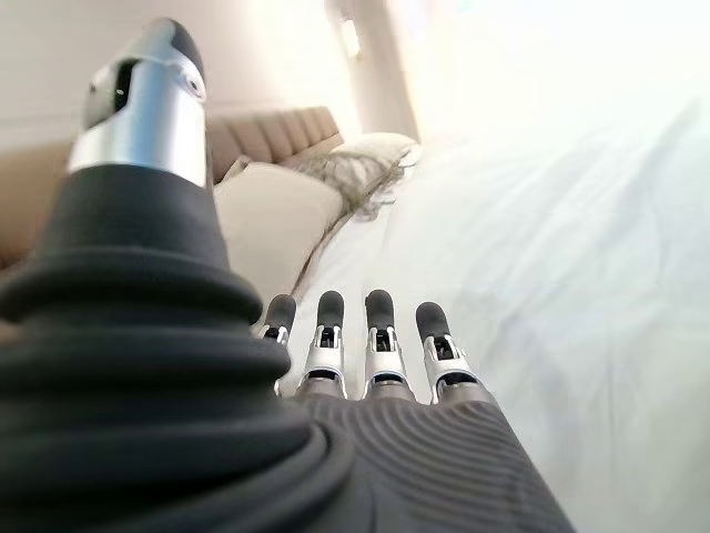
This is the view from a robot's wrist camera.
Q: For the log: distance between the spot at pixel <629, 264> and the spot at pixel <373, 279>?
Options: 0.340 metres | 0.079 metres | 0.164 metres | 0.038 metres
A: 0.340 metres
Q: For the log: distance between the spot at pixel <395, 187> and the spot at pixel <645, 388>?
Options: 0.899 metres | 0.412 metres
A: 0.899 metres
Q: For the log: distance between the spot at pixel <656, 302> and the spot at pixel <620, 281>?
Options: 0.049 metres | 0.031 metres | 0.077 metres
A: 0.031 metres
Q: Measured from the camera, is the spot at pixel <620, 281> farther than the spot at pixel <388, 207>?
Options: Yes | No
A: No
